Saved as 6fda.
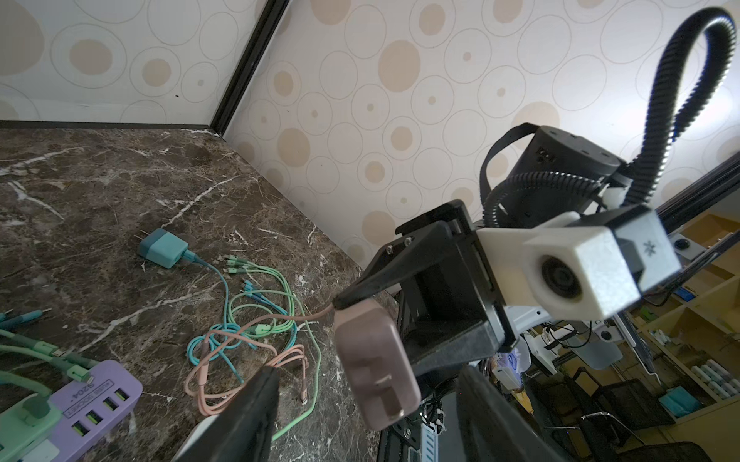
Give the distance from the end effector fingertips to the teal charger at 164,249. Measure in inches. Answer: Close to 15.7 inches.
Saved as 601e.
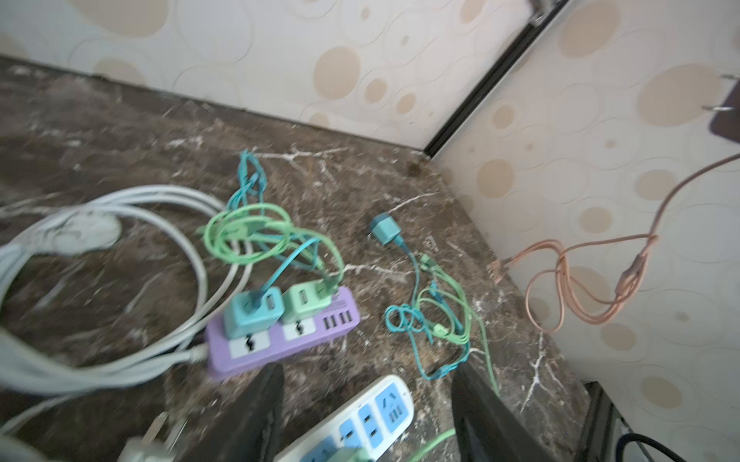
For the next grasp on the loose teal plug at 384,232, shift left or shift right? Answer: The loose teal plug at 384,232? right.
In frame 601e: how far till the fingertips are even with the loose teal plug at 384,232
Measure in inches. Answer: 13.3 inches along the approach axis.
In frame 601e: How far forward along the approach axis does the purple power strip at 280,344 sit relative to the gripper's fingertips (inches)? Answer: 4.7 inches forward.
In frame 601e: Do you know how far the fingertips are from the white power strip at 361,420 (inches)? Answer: It's 8.0 inches.
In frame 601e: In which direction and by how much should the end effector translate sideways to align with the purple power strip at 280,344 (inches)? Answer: About 3.2 inches left, I think.
